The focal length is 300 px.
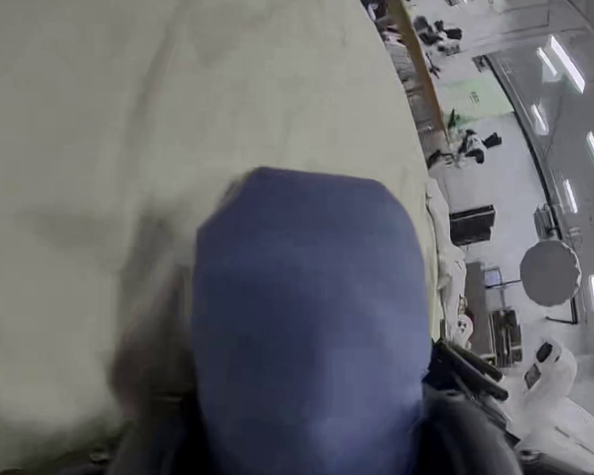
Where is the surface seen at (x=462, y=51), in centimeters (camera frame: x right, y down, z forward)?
(370.6, -429.7, 539.5)

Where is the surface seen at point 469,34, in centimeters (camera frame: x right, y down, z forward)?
(372.4, -454.7, 498.4)

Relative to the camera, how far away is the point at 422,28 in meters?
3.646

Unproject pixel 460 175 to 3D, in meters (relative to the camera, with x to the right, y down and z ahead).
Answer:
(2.978, -1.154, 4.958)

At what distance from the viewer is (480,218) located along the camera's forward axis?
14.425ft

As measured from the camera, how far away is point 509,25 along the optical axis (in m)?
4.494

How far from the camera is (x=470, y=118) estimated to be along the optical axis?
169.77 inches

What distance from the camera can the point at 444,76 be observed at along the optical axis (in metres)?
5.087

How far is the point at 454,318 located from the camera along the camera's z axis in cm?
63.6

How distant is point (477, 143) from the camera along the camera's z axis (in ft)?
11.715

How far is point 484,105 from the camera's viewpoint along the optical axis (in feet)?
13.961

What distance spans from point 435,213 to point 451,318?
0.248 metres

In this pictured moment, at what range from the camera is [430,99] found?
6.255 feet
